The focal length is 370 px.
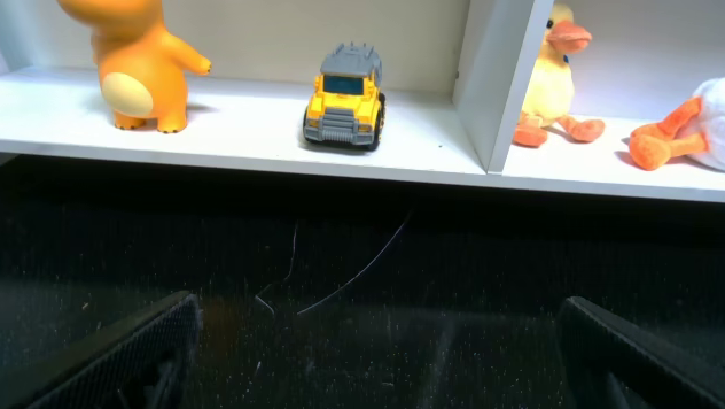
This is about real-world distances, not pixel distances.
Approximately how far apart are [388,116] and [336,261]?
15.9cm

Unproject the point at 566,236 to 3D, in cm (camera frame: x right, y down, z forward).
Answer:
(20.9, 3.2, 38.4)

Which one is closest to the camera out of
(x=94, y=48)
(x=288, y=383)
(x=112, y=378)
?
(x=112, y=378)

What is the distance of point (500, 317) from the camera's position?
0.958 ft

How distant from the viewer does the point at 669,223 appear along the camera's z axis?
416 millimetres

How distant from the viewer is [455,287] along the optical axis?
1.033ft

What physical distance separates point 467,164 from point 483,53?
10.4 centimetres

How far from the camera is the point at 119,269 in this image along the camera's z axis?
0.31 metres

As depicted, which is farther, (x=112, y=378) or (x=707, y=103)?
(x=707, y=103)

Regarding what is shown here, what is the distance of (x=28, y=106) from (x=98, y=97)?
0.06 m

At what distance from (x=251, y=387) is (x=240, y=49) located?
0.37 metres

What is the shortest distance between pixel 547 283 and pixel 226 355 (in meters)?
0.27

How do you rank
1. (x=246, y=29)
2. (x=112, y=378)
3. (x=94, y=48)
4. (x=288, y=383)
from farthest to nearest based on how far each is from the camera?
(x=246, y=29) → (x=94, y=48) → (x=288, y=383) → (x=112, y=378)

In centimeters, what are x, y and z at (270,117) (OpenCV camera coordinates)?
(-9.1, -8.5, 36.3)

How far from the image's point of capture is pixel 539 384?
0.809ft

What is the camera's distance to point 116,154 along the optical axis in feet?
0.97

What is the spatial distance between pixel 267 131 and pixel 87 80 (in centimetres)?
25.4

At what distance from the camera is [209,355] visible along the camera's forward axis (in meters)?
0.25

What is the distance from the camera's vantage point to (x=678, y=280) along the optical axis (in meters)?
0.34

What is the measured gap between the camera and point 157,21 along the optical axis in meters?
0.28

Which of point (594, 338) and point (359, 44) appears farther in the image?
point (359, 44)

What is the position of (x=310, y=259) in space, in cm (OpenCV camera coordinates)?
(-4.7, 4.9, 33.2)

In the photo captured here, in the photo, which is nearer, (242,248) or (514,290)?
(514,290)
